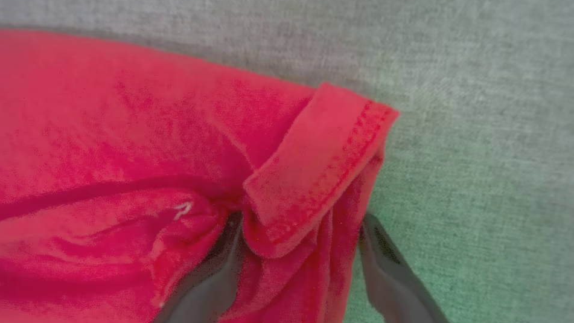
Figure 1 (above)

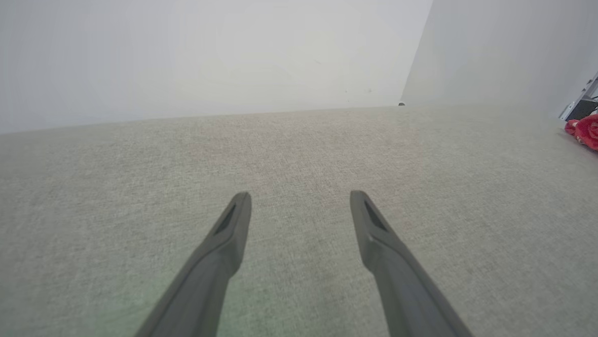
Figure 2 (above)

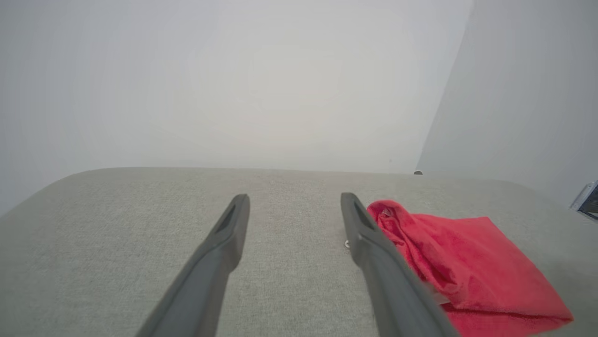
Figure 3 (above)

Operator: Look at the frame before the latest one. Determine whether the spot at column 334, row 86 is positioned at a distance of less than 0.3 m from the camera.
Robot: no
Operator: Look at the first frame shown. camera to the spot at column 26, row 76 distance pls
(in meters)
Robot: The camera depth at the spot at column 26, row 76 is 0.091 m.
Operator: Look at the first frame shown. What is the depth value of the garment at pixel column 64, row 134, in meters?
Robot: The photo places the garment at pixel column 64, row 134 at a depth of 0.093 m.
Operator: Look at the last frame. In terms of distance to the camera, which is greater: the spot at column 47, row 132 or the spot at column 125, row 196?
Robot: As for the spot at column 47, row 132 and the spot at column 125, row 196, the farther away is the spot at column 47, row 132.
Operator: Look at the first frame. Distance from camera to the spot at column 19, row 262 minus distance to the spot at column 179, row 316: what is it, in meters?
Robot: Relative to the spot at column 179, row 316, the spot at column 19, row 262 is further back by 0.038 m.
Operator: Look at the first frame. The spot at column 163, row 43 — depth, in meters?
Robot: The spot at column 163, row 43 is at a depth of 0.091 m.
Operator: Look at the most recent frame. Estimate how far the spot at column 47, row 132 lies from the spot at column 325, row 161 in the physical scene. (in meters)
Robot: A string stretched from the spot at column 325, row 161 to the spot at column 47, row 132 would measure 0.782 m.
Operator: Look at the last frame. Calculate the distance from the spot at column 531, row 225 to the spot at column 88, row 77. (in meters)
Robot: distance from the spot at column 531, row 225 to the spot at column 88, row 77 is roughly 0.970 m
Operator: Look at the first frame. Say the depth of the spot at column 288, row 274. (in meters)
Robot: Measured from the camera, the spot at column 288, row 274 is 0.088 m away.
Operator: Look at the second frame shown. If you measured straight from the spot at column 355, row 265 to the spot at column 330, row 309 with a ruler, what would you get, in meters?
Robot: The vector from the spot at column 355, row 265 to the spot at column 330, row 309 has a length of 0.028 m.
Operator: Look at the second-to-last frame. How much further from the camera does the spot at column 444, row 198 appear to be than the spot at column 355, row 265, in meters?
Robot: The distance from the camera to the spot at column 444, row 198 exceeds that to the spot at column 355, row 265 by 0.051 m.
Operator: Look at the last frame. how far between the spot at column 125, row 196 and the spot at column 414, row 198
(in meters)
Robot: The Euclidean distance from the spot at column 125, row 196 to the spot at column 414, row 198 measures 0.479 m.
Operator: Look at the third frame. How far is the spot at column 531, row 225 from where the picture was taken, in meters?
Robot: From the lens, the spot at column 531, row 225 is about 0.360 m away.
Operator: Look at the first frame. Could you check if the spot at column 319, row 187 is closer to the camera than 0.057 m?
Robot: no
